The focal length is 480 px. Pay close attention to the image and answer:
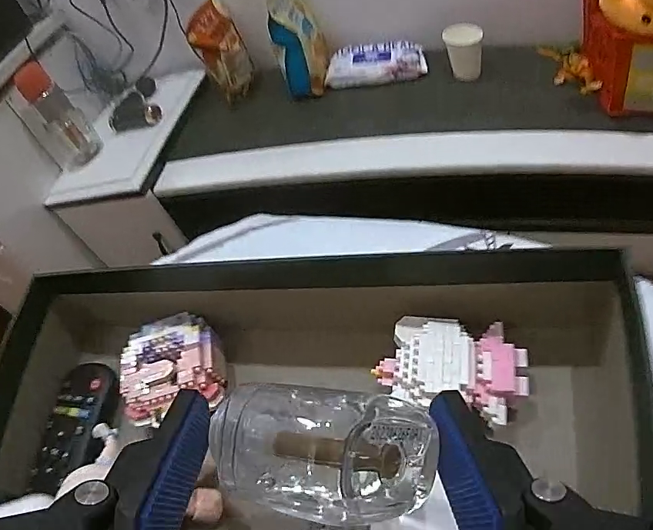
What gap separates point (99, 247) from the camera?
104.2 cm

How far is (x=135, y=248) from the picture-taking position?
101.9 cm

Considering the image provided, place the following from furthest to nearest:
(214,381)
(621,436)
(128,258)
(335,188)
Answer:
(128,258), (335,188), (214,381), (621,436)

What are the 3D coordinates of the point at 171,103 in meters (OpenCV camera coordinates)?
(-0.341, -0.360, 0.971)

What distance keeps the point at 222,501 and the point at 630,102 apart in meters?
0.818

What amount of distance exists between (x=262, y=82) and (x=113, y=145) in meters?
0.351

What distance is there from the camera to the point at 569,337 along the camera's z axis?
6.81 inches

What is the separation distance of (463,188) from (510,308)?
578 millimetres

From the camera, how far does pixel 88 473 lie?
16.4 centimetres

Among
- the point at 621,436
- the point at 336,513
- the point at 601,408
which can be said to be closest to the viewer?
the point at 336,513

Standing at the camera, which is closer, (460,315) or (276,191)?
(460,315)

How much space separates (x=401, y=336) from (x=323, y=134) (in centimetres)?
68.6

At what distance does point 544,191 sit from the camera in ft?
2.243

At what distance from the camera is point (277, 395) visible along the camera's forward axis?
0.368ft

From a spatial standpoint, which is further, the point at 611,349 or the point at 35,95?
the point at 35,95

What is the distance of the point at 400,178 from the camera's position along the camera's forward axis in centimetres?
72.3

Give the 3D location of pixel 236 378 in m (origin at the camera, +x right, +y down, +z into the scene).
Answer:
(-0.042, 0.053, 0.216)

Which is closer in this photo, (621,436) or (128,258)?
(621,436)

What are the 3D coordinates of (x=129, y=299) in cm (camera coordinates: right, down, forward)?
(-9.7, 1.7, 21.9)

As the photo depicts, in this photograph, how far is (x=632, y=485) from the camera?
0.380 feet

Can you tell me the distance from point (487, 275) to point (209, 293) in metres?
0.117

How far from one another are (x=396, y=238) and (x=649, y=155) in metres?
0.613

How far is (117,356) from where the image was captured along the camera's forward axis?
0.797 feet
